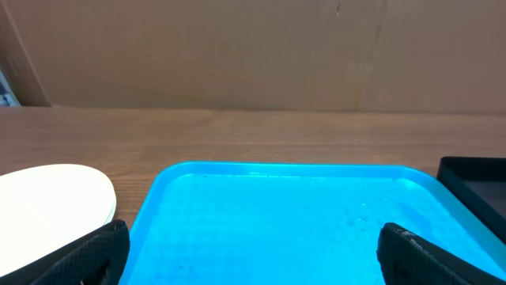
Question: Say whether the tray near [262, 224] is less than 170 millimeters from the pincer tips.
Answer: nope

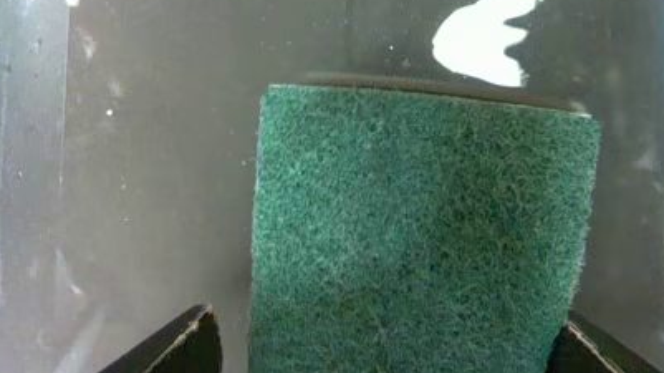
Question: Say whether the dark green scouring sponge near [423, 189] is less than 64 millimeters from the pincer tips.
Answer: yep

